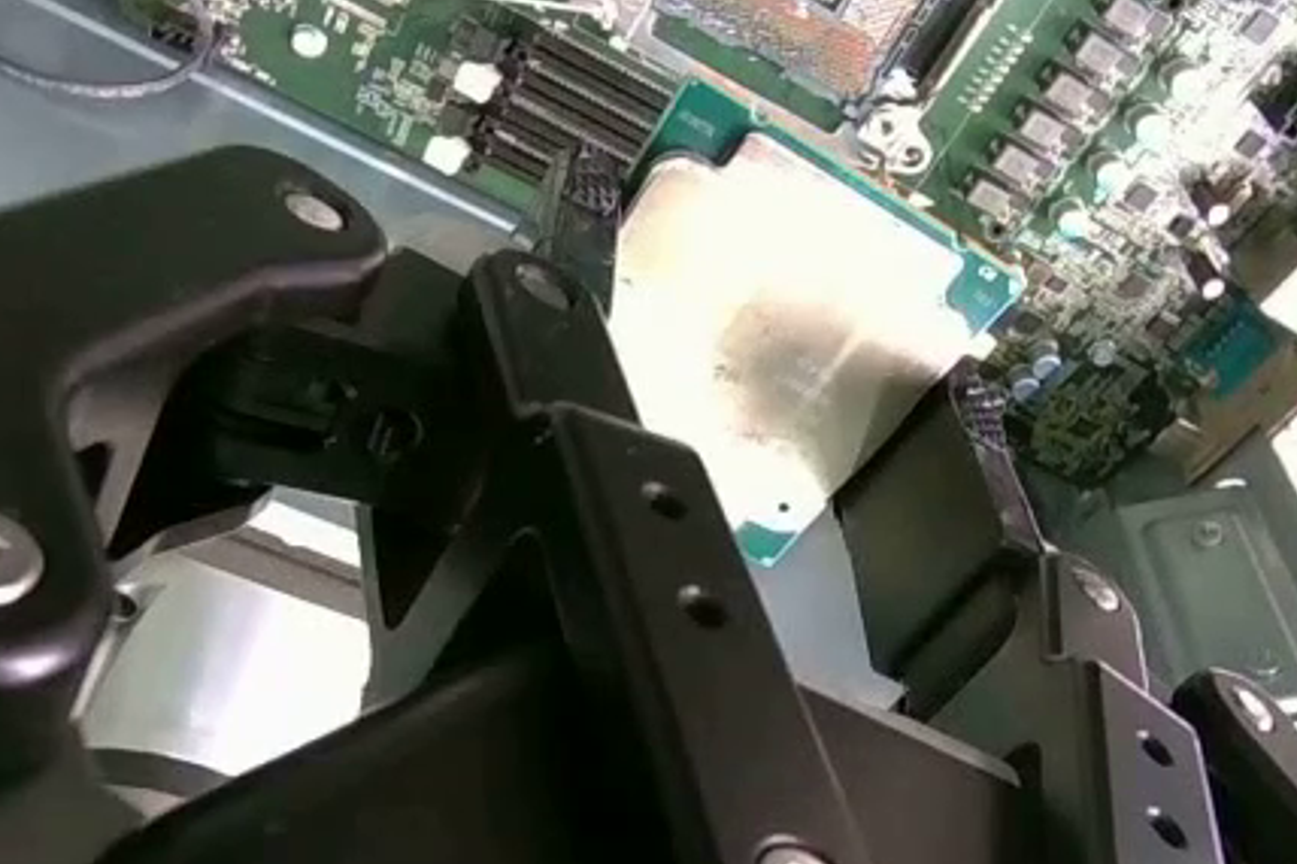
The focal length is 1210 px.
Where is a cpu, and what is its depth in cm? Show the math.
Location: (792, 325)
Opposite edges: (638, 204), (887, 435)
Size in pixels = sqrt((887 - 638)^2 + (435 - 204)^2) = 340 px
Physical size ≈ 4.4 cm
Distance from the camera = focal length * physical size / size in pixels = 1210 * 4.4 / 340 = 15.7 cm
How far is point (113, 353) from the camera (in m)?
0.082
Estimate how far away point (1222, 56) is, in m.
0.287
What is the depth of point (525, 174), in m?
0.312
